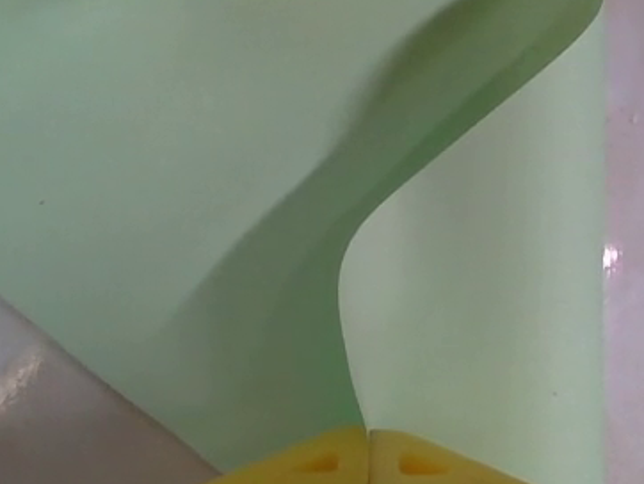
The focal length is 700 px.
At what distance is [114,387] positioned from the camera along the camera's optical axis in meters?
0.10

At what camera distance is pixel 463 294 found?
9.9cm

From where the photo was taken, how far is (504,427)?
99 mm

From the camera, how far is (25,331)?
9.7 cm

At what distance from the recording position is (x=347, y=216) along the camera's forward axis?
0.10m

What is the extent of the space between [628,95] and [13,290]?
0.338 ft

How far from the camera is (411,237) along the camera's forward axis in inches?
3.88

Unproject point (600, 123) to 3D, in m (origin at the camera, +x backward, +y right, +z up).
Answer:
(-0.116, 0.048, 0.020)

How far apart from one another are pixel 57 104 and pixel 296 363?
49mm

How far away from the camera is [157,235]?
0.328 feet

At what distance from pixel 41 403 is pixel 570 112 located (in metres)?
0.09

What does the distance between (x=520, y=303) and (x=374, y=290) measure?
0.072 feet

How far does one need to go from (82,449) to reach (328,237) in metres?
0.04

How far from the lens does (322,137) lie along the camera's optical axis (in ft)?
0.34

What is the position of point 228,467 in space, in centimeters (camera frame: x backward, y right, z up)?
(-10.3, -1.3, -3.2)

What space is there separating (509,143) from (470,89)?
12 millimetres

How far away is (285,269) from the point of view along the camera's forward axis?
0.10 m

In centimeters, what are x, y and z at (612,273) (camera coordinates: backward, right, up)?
(-11.8, 5.0, -0.5)
